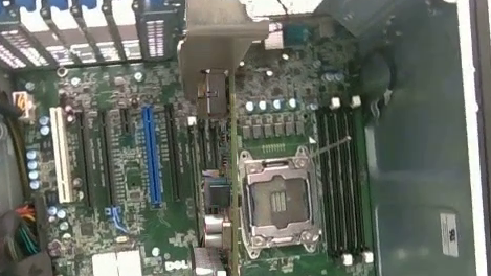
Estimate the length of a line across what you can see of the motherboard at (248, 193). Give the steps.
Physical size ≈ 30.3 cm
Edges: (47, 218), (365, 179)
Apparent size = √((365 − 47)² + (218 − 179)²) = 320 px
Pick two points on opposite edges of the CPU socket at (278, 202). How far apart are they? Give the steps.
Physical size ≈ 8.3 cm
Edges: (274, 159), (282, 246)
Apparent size = √((282 − 274)² + (246 − 159)²) = 87 px
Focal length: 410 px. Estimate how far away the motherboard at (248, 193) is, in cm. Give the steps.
Distance from the camera = focal length × physical size ÷ apparent size = 410 × 30.3 ÷ 320 = 38.8 cm
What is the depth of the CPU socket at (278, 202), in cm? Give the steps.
Distance from the camera = focal length × physical size ÷ apparent size = 410 × 8.3 ÷ 87 = 39.1 cm
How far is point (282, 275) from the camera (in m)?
0.397
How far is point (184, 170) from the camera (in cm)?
38.8
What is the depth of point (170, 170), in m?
0.387
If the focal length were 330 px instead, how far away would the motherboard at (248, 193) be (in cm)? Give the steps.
Distance from the camera = focal length × physical size ÷ apparent size = 330 × 30.3 ÷ 320 = 31.2 cm
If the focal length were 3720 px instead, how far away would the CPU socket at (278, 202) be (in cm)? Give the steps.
Distance from the camera = focal length × physical size ÷ apparent size = 3720 × 8.3 ÷ 87 = 354.9 cm
